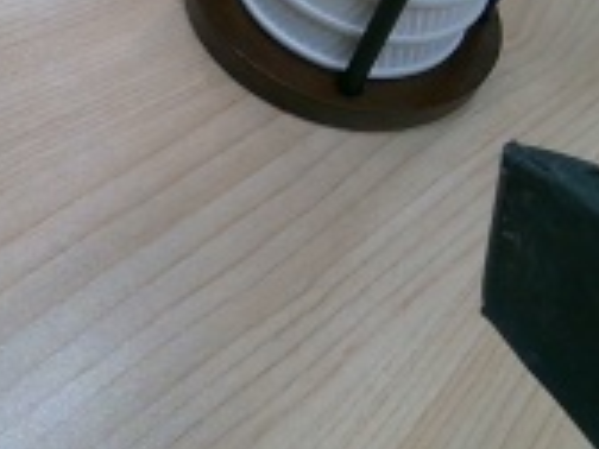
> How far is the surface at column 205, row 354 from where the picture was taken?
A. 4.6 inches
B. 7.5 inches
B
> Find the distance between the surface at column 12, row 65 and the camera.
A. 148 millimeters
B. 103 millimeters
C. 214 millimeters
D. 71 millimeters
C
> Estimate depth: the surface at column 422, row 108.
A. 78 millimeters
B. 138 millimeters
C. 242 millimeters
C
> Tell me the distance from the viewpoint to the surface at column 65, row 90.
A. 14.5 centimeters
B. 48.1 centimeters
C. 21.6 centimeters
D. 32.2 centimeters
C
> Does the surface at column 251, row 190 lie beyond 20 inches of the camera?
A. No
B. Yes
A
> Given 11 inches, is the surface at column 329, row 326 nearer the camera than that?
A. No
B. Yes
B
